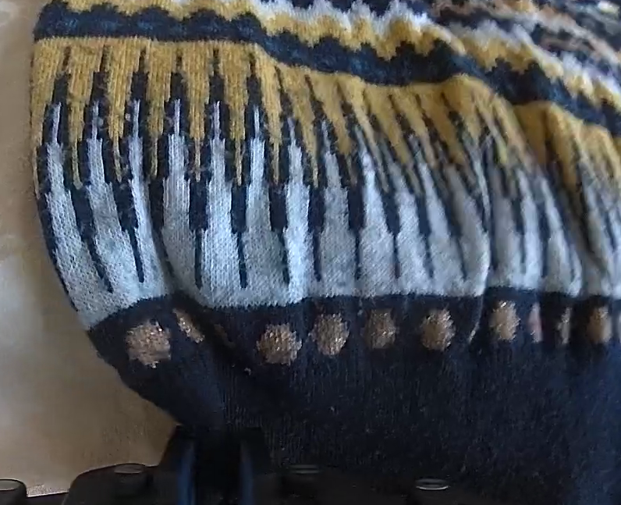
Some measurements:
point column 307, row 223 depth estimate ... 0.158 m
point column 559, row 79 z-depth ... 0.242 m
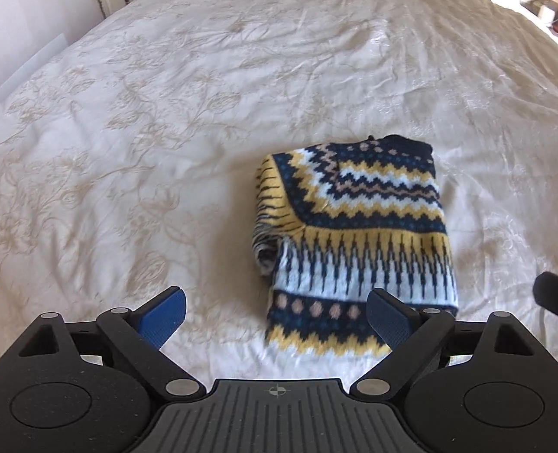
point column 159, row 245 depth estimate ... 0.318 m
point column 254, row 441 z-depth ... 0.048 m
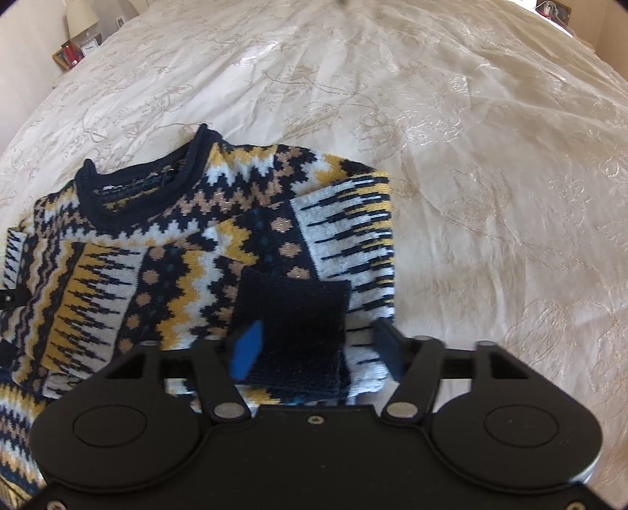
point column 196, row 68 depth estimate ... 0.349 m
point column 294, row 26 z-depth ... 0.409 m
